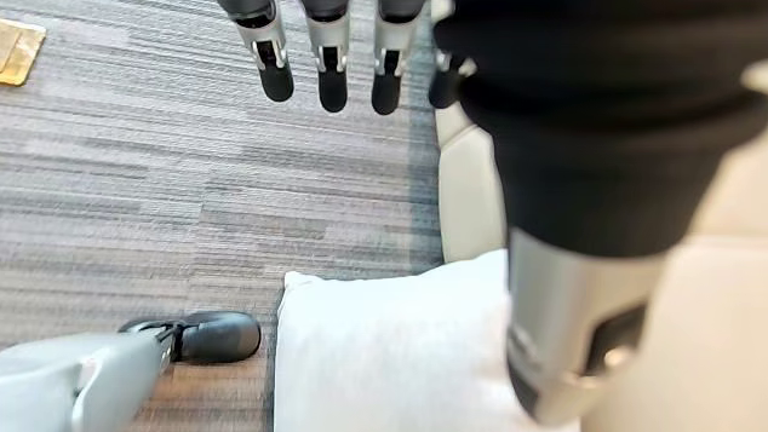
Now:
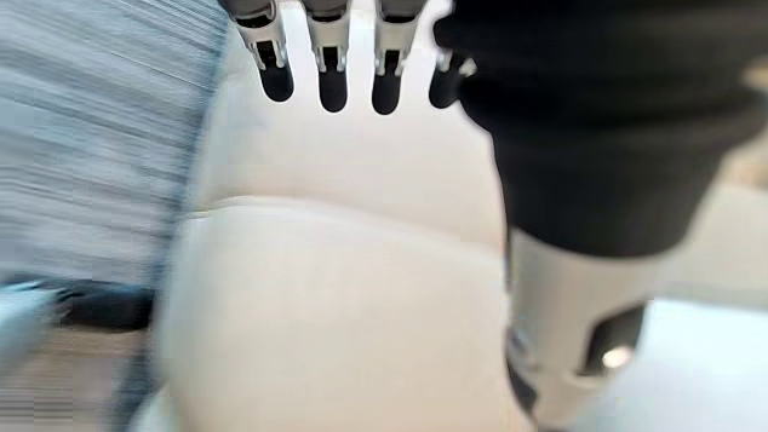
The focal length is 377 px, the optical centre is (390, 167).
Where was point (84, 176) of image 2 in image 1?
[345, 248]
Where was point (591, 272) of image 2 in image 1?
on the gripper
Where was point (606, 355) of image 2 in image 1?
on the gripper
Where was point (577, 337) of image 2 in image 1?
on the gripper
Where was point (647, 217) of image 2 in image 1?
on the gripper
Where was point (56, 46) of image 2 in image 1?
[302, 149]
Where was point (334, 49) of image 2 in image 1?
on the gripper
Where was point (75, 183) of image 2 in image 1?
[341, 256]
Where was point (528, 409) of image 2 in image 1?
on the gripper
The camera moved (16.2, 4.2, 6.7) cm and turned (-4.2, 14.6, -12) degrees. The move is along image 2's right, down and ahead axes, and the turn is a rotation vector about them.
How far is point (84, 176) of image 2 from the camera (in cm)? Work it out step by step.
Match in image 1: (345, 248)
Lens distortion: small
With the camera's turn undone = (345, 248) rotated by (4.2, -14.6, 12) degrees = (230, 202)
Disparity in x = 230 - 84 = 146 px
Pixels from centre = 230 - 390 = -160 px
Depth = (focal length · move right - pixels from centre · move ahead) / disparity = (377 · 16.2 - (-160) · 6.7) / 146 = (6107.4 - (-1072)) / 146 = 7179.4 / 146 = 49.2 cm
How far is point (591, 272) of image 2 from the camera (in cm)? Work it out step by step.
Match in image 1: it moves with the camera, so can't triangulate
Estimated depth ≈ 7.8 cm
